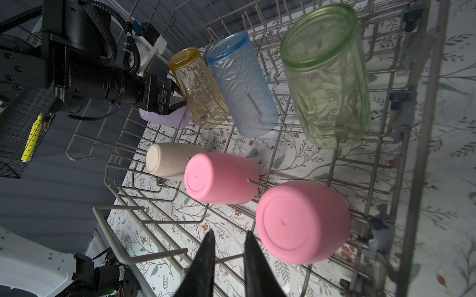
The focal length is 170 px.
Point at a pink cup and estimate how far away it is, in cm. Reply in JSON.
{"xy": [219, 173], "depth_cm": 20.7}
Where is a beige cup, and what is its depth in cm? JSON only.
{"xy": [167, 158], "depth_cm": 27.9}
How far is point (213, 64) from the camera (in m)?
0.213
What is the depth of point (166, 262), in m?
0.394
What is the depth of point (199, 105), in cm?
32.9
